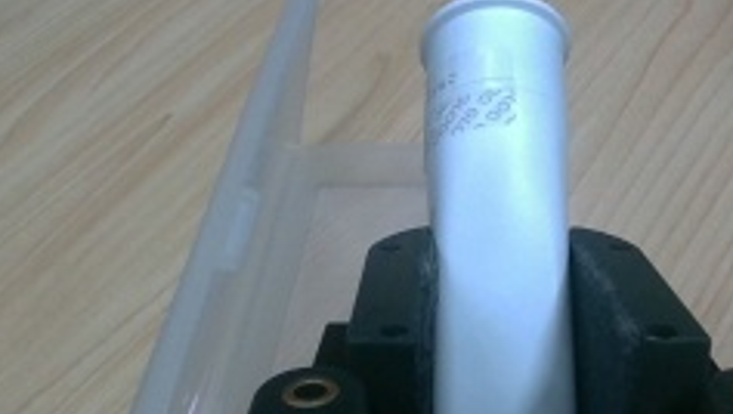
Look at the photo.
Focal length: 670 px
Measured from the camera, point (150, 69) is 12.7 in away.
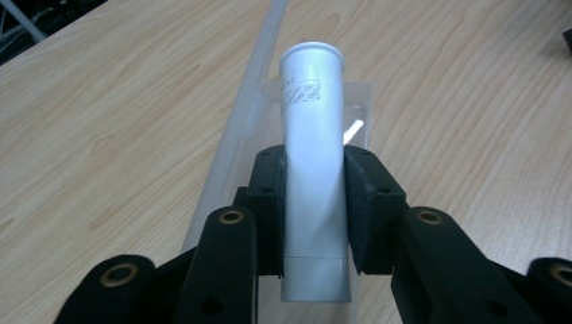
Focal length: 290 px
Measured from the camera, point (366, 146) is 7.4 in away.
